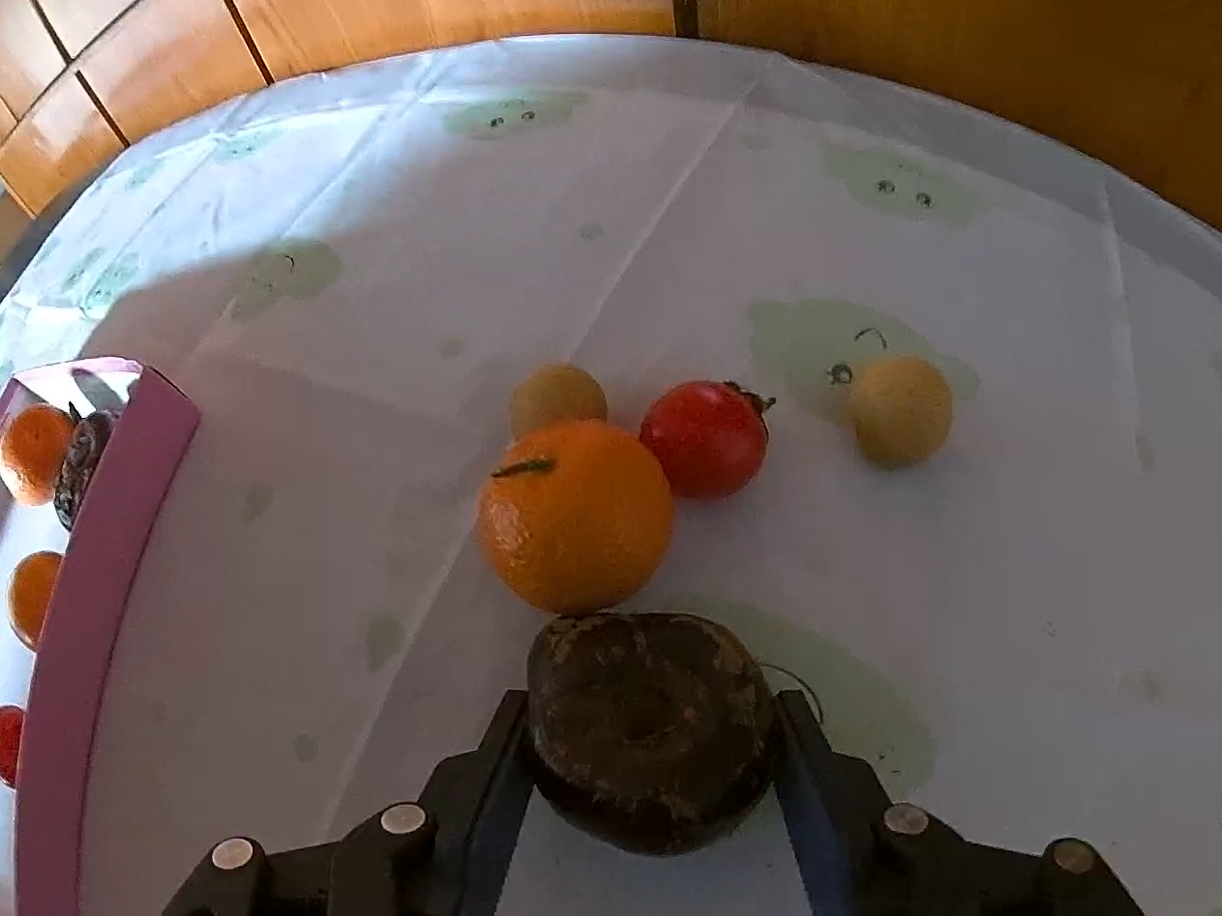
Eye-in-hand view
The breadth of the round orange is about four centimetres.
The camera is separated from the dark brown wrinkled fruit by ten centimetres.
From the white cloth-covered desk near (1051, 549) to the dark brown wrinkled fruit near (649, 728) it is eleven centimetres.
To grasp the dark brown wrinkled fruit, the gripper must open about four centimetres.
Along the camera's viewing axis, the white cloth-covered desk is thirteen centimetres out.
